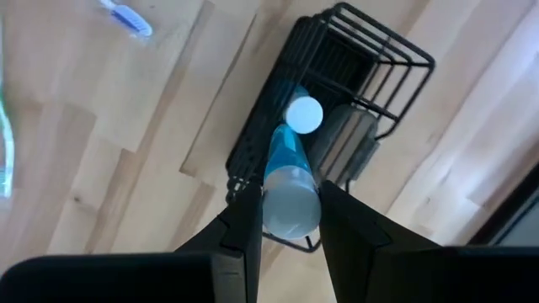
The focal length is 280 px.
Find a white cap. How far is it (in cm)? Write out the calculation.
Position in the image: (304, 114)
Edge pixels: (291, 101), (317, 127)
Apparent size = √((317 - 291)² + (127 - 101)²) = 37 px
True size ≈ 2.3 cm
Distance = focal length · true size / apparent size = 280 · 2.3 / 37 = 17.4 cm
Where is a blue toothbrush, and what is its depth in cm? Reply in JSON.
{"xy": [131, 22], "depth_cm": 21.5}
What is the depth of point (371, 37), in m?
0.233
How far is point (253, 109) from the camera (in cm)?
26.4
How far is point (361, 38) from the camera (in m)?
0.243
